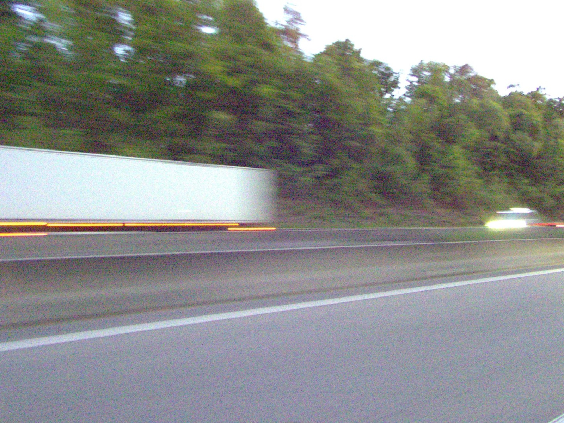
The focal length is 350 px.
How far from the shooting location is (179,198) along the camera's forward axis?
1677 cm

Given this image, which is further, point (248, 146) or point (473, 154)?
point (473, 154)

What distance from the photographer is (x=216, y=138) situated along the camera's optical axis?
4175 cm

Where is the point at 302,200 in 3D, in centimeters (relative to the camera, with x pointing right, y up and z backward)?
(223, 118, -3771)

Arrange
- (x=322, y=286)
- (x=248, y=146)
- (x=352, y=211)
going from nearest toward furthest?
(x=322, y=286) → (x=248, y=146) → (x=352, y=211)

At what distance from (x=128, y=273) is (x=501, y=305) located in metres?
6.10

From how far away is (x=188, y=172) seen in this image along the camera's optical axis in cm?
1704

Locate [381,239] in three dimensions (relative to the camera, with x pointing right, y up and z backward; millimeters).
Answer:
(2972, -812, -10265)

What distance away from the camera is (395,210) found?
144 feet

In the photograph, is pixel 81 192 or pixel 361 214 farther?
pixel 361 214

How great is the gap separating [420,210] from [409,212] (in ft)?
9.43

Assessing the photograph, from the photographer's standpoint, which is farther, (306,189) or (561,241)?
(306,189)

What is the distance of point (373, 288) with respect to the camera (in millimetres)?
7194

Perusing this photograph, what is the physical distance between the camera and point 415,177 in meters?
51.9

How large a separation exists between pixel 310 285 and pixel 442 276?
3.81 metres

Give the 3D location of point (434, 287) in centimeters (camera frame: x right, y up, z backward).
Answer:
(328, -157, -734)

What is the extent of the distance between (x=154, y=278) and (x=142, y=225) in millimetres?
11797

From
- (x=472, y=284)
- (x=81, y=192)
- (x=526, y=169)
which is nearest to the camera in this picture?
(x=472, y=284)

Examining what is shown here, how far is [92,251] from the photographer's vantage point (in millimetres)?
6839

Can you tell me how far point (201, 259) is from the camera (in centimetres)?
577

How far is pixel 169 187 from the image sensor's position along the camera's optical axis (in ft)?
54.4

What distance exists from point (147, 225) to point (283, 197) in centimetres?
721

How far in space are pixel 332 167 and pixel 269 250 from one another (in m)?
38.0
